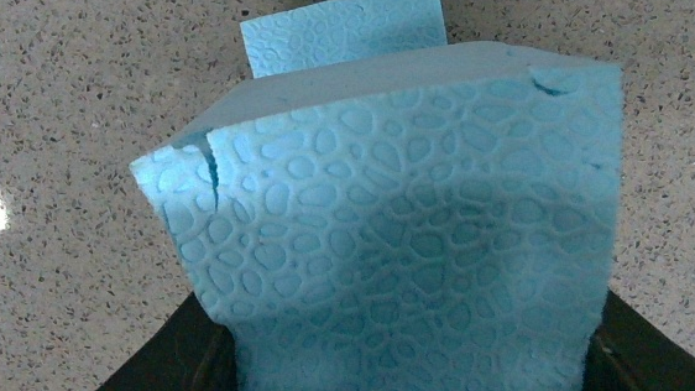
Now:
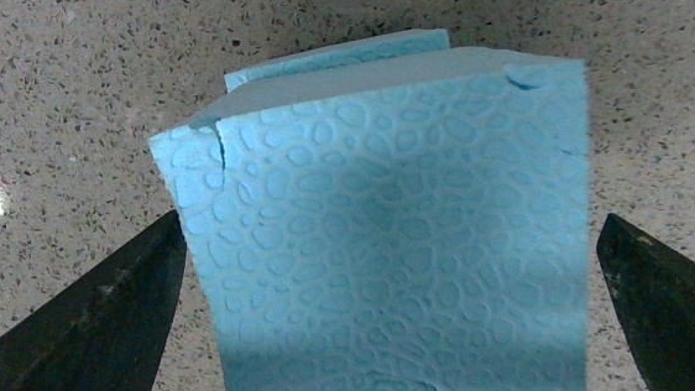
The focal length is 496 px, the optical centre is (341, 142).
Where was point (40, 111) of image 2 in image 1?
[65, 81]
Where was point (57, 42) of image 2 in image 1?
[81, 16]
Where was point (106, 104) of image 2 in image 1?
[126, 73]
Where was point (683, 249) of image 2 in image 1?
[664, 196]
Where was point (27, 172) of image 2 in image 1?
[53, 139]
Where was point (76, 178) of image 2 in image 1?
[98, 143]
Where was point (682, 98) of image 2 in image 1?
[656, 54]
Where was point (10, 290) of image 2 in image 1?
[38, 251]
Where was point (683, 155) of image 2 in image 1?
[660, 107]
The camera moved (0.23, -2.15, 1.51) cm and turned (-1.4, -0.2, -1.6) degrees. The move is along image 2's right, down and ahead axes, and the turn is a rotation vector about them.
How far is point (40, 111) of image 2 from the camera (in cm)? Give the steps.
Match in image 1: (65, 81)
Lens distortion: small
Corrected for the turn = (65, 81) rotated by (1.4, 0.2, 1.6) degrees = (68, 61)
Shift in y = 61 − 111 = -50 px
Pixels from centre = 61 − 142 = -81 px
Depth = (focal length × move down − pixels from centre × move ahead) / shift = (496 × (-2.15) − (-81) × 1.51) / (-50) = (-1066.4 − (-122.31)) / (-50) = -944.09 / (-50) = 18.9 cm
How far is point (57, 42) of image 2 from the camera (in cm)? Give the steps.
Match in image 1: (81, 16)
Lens distortion: small
Corrected for the turn = (81, 16) rotated by (1.4, 0.2, 1.6) degrees = (85, -4)
Shift in y = -4 − 42 = -46 px
Pixels from centre = -4 − 142 = -146 px
Depth = (focal length × move down − pixels from centre × move ahead) / shift = (496 × (-2.15) − (-146) × 1.51) / (-46) = (-1066.4 − (-220.46)) / (-46) = -845.94 / (-46) = 18.4 cm
